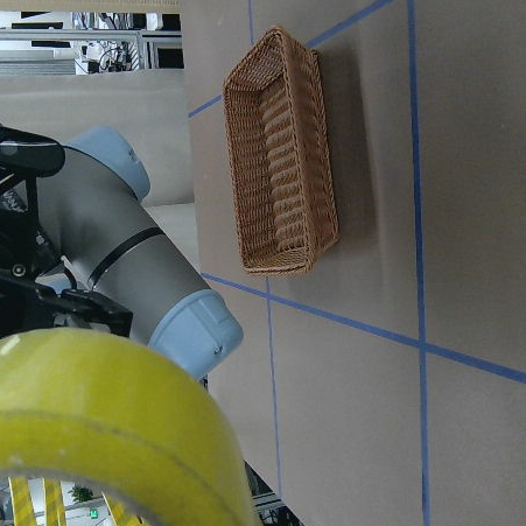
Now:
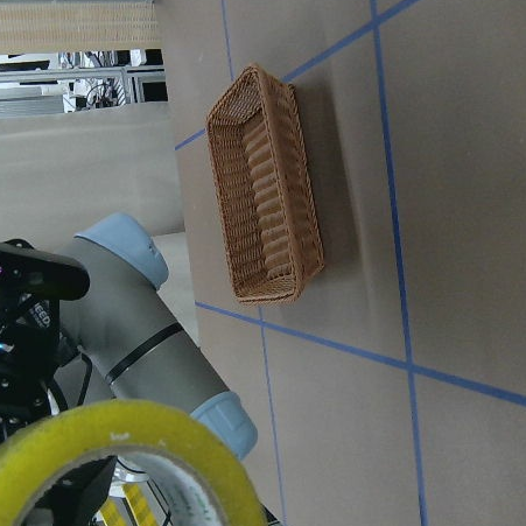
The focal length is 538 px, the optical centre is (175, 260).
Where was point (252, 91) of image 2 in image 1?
[273, 55]
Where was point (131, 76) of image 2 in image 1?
[146, 40]
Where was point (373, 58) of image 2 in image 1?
[406, 22]
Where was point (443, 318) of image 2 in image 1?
[461, 297]
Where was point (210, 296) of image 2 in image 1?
[216, 267]
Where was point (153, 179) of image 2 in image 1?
[163, 147]
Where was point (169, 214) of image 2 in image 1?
[178, 184]
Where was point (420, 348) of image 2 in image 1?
[434, 326]
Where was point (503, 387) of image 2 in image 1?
[519, 369]
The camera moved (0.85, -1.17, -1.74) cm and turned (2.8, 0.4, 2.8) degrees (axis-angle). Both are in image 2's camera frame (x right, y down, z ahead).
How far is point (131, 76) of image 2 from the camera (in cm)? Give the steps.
Match in image 1: (146, 40)
Lens distortion: small
With the camera's turn undone = (146, 40) rotated by (-2.8, -0.4, -2.8) degrees = (133, 72)
Shift in y = 72 - 76 = -4 px, too small to triangulate
Depth by eye ≈ 200.8 cm
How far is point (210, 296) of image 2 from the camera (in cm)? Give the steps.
Match in image 1: (216, 267)
Lens distortion: small
With the camera's turn undone = (216, 267) rotated by (-2.8, -0.4, -2.8) degrees = (213, 291)
Shift in y = 291 - 296 = -5 px, too small to triangulate
Depth by eye ≈ 127.9 cm
